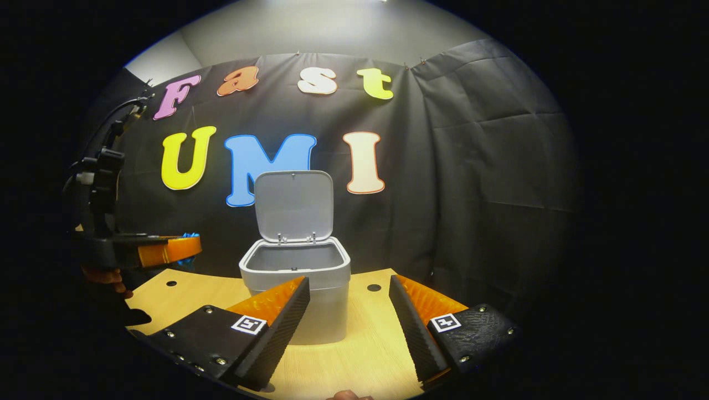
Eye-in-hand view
1. How far is the point at 296,96 from where the picture was taken?
A. 96 centimetres
B. 59 centimetres
C. 37 centimetres
B
2. What is the distance between the point at 384,314 and the bin near 315,302, measured point to point?
A. 16 centimetres
B. 8 centimetres
C. 32 centimetres
C
3. What's the range from the camera to the bin near 315,302?
A. 57 centimetres
B. 39 centimetres
C. 26 centimetres
D. 85 centimetres
C
